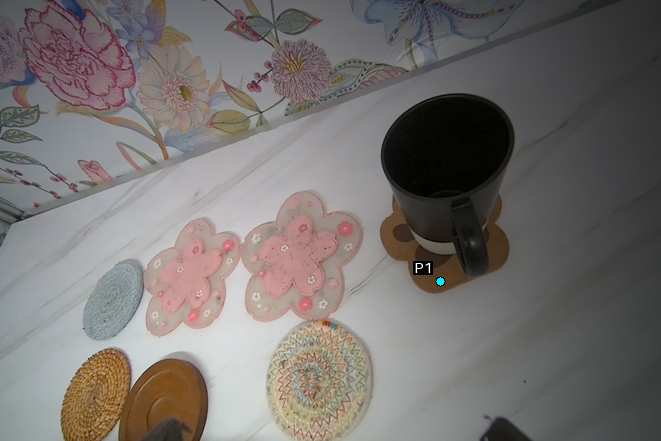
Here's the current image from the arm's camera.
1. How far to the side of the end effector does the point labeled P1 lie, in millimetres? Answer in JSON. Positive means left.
{"left_mm": -105}
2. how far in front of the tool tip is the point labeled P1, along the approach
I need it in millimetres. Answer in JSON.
{"estimate_mm": 184}
